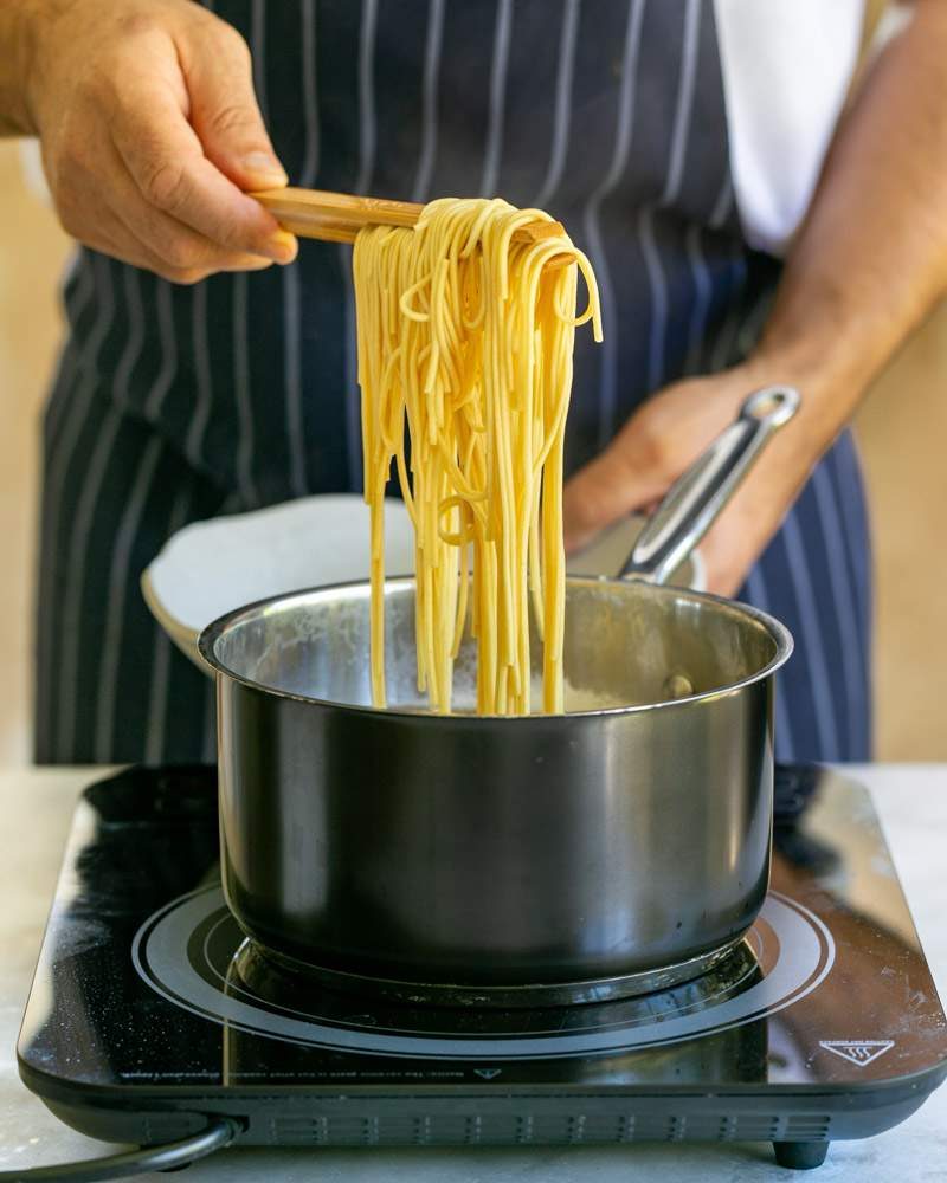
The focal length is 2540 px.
Tell me the distance from the camera to the white plate.
a) 25.9 cm
b) 111.8 cm
c) 53.8 cm
d) 12.5 cm
b
At what distance from the camera does the stainless steel saucepan appear?
a) 245.7 cm
b) 136.3 cm
c) 75.6 cm
d) 442.9 cm
c
how wide would u say the stainless steel saucepan is
a) 17.5 cm
b) 36.5 cm
a
